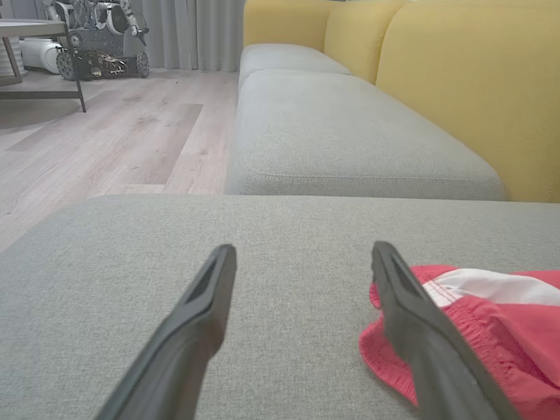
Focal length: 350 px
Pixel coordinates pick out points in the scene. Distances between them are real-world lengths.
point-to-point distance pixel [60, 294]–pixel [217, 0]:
3676 millimetres.
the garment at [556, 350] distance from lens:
168 millimetres.
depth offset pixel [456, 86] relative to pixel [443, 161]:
251 millimetres.
